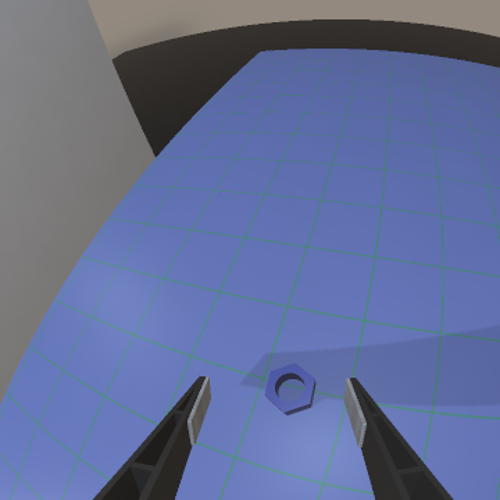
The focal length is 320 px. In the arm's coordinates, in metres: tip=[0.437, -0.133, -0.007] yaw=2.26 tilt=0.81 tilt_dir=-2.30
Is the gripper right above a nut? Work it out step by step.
Nut: pixel (284, 377)
Going straight down, the gripper lands at: (280, 395)
Error right in the image ≈ 0.002 m
Error up in the image ≈ 0.007 m
Image right, in the arm's axes = (cos(yaw), sin(yaw)) = (cos(2.26), sin(2.26)) = (-0.636, 0.772)
Image up, in the arm's axes = (-sin(yaw), cos(yaw)) = (-0.772, -0.636)
Move = error right · image right + error up · image up = 0.002 · (-0.636, 0.772) + 0.007 · (-0.772, -0.636) = (-0.007, -0.003) m
New position = tip + move = (0.437, -0.133) + (-0.007, -0.003) = (0.430, -0.136) m
Length of the move = √((-0.007)² + (-0.003)²) = 0.008 m
Lined up (within 0.02 m)? 0.008 < 0.02, so yes
